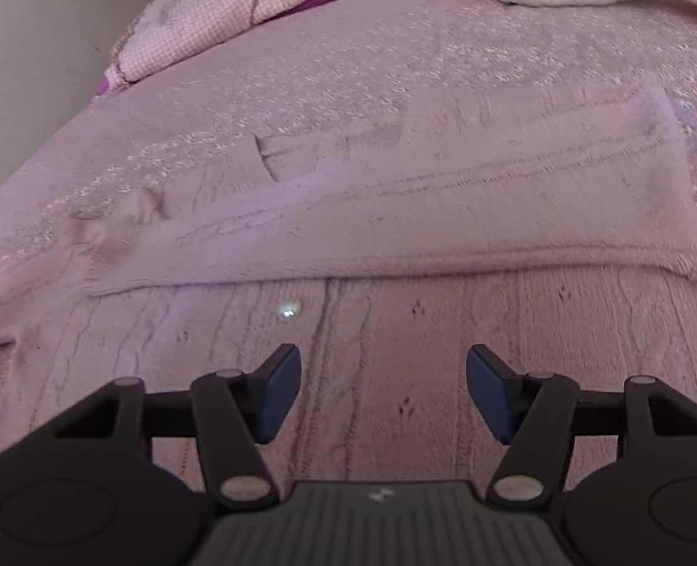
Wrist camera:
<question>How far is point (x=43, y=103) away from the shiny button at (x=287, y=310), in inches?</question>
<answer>Approx. 91 in.</answer>
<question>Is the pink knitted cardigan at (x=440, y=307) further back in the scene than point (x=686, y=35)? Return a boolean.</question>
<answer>False</answer>
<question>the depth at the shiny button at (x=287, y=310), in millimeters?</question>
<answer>Approx. 238 mm.</answer>
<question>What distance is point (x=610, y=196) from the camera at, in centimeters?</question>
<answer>Approx. 22 cm.</answer>
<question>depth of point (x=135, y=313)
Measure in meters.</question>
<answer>Approx. 0.29 m.</answer>
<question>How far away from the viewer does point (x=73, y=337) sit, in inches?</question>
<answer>Approx. 12 in.</answer>
